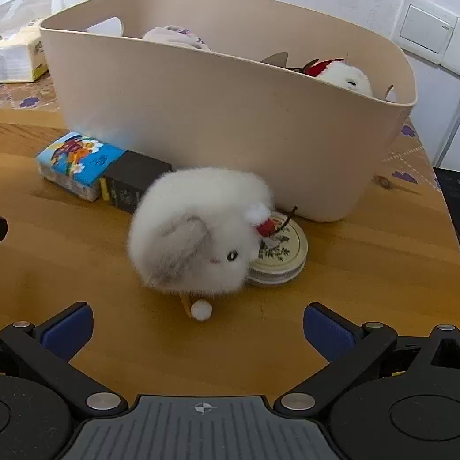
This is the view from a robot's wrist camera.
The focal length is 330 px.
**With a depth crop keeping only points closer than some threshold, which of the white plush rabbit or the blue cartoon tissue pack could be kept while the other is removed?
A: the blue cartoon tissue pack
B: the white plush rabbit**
B

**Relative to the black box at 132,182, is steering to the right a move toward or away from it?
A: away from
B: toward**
A

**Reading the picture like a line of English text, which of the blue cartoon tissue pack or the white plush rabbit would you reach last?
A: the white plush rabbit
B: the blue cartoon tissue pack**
A

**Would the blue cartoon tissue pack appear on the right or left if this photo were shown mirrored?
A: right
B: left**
A

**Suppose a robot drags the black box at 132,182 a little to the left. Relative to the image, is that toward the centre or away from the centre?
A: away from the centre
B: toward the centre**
A

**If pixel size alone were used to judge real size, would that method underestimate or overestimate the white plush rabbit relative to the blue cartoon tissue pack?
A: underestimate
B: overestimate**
B

